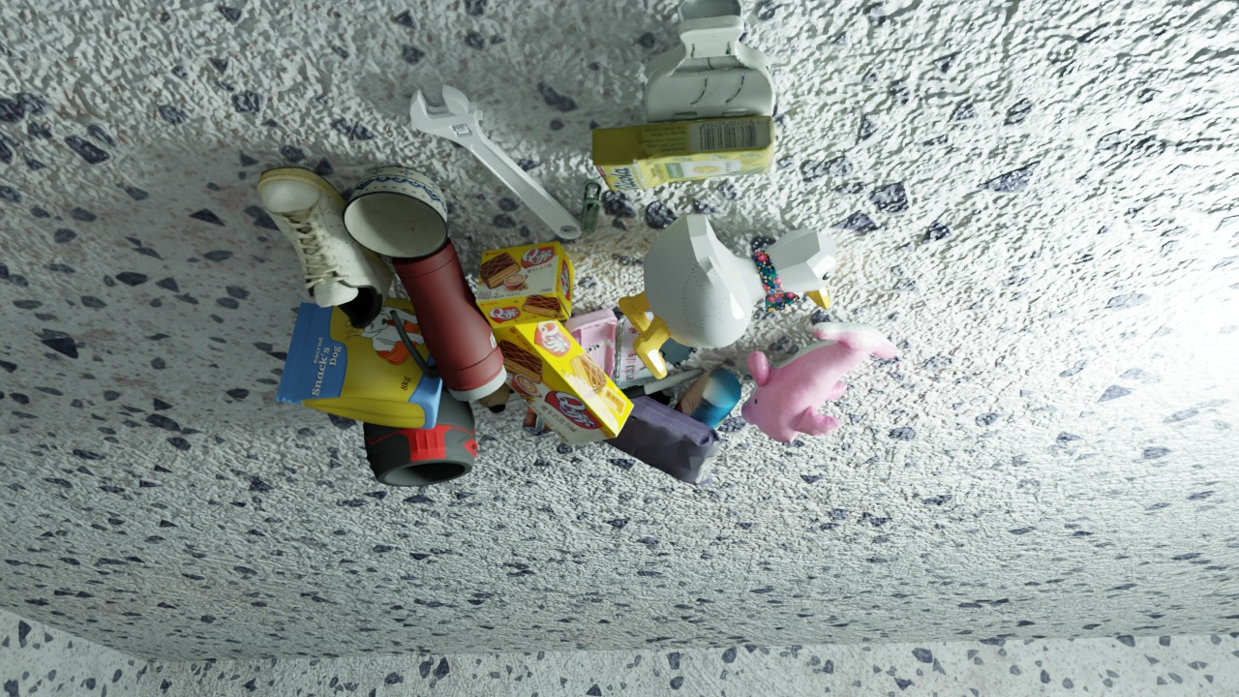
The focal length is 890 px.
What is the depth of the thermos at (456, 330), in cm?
111.2
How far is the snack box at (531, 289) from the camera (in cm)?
111.0
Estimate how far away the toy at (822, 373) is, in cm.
129.2
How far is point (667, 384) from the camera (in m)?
1.350
